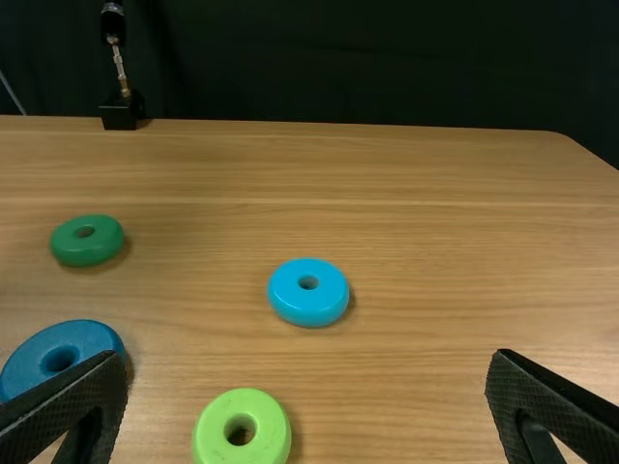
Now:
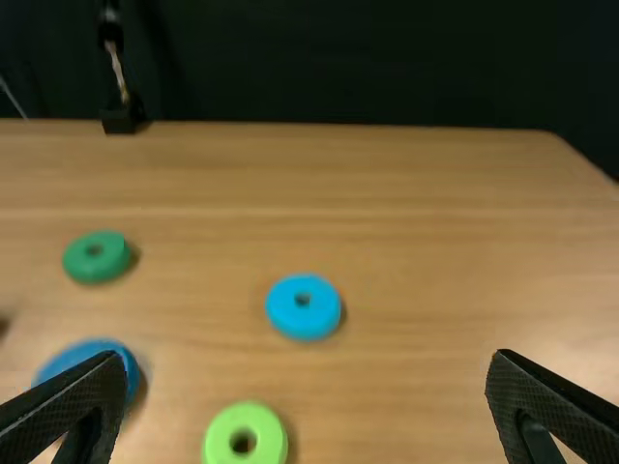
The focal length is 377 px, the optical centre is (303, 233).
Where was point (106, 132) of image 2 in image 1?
[106, 129]
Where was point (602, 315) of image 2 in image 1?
out of view
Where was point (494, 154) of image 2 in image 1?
[502, 151]
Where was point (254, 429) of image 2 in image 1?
[253, 418]
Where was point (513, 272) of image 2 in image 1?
[529, 261]
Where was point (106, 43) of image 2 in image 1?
[108, 37]
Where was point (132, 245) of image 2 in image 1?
[125, 230]
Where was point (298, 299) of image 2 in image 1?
[303, 284]
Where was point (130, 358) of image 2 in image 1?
[116, 342]
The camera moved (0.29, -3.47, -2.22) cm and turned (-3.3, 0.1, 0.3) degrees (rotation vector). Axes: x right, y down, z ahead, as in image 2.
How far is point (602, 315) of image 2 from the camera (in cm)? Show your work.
Match in image 1: out of view, so can't triangulate
Depth ≈ 34.7 cm
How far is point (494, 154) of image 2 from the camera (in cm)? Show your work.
Match in image 1: (502, 151)
Lens distortion: small
Without the rotation = (502, 151) rotated by (3.3, -0.1, -0.3) degrees = (504, 127)
Parallax in y = 127 - 154 = -27 px
Pixels from centre = 127 - 233 = -106 px
Depth = (focal length · move down - pixels from centre · move ahead) / parallax = (377 · (-3.47) - (-106) · (-2.22)) / (-27) = (-1308.19 - 235.32) / (-27) = -1543.51 / (-27) = 57.2 cm
